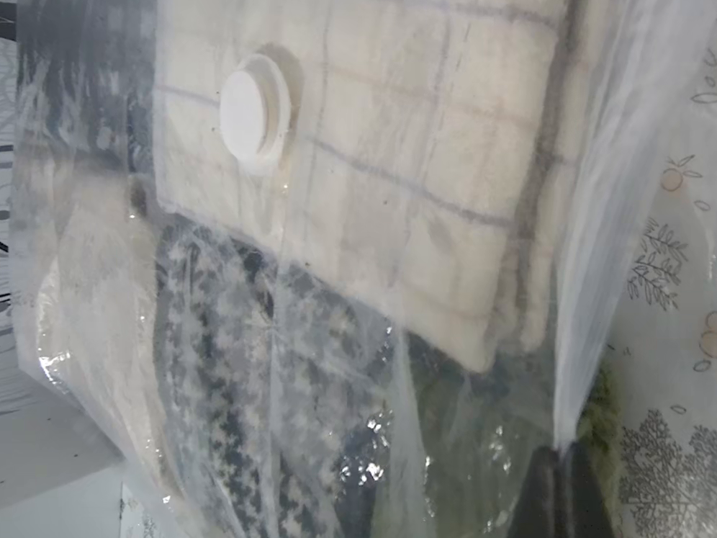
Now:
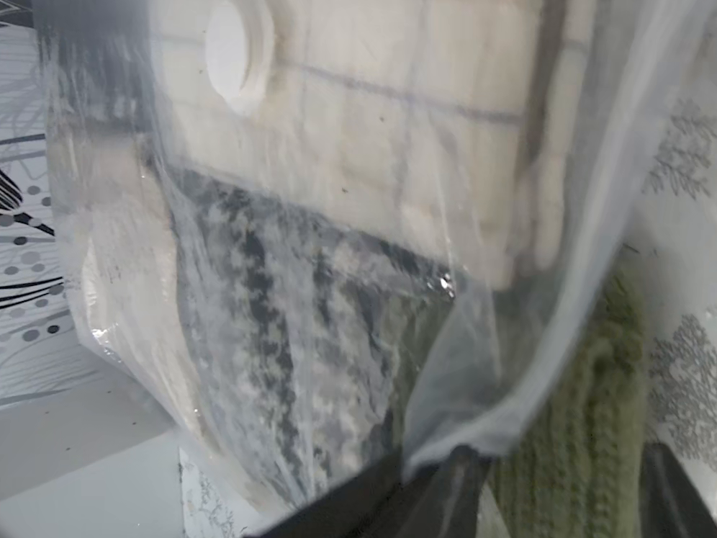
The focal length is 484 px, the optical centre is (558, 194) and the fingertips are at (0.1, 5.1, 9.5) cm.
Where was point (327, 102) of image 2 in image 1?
[335, 178]
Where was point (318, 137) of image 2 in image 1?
[323, 209]
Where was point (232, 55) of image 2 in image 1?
[248, 120]
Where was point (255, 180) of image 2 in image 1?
[254, 237]
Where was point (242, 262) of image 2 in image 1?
[229, 311]
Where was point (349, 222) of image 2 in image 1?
[344, 290]
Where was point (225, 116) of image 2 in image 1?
[232, 174]
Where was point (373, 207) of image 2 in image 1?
[369, 281]
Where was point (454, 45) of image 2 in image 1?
[459, 150]
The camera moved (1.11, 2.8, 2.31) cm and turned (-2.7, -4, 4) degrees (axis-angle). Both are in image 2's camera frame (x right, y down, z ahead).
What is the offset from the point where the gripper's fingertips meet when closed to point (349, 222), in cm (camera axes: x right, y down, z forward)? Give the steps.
Match in image 1: (344, 290)
Lens distortion: small, but non-square pixels can throw off triangulation
Estimated depth ≈ 18.4 cm
Right of the camera = (x − centre x) × depth ÷ focal length = (349 − 558) × 18.4 ÷ 484 = -7.9 cm
Down from the camera = (y − centre y) × depth ÷ focal length = (222 − 194) × 18.4 ÷ 484 = 1.1 cm
From the fingertips = (right, down, depth) − fingertips = (-7.9, 1.1, 18.4) − (0.1, 5.1, 9.5) = (-8.0, -4.0, 8.9) cm
Between the fingers? no
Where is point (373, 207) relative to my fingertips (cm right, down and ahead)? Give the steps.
Match in image 1: (369, 281)
Lens distortion: small, but non-square pixels can throw off triangulation
Estimated depth ≈ 17.3 cm
Right of the camera = (x − centre x) × depth ÷ focal length = (373 − 558) × 17.3 ÷ 484 = -6.6 cm
Down from the camera = (y − centre y) × depth ÷ focal length = (207 − 194) × 17.3 ÷ 484 = 0.5 cm
From the fingertips = (right, down, depth) − fingertips = (-6.6, 0.5, 17.3) − (0.1, 5.1, 9.5) = (-6.7, -4.6, 7.8) cm
Between the fingers? no
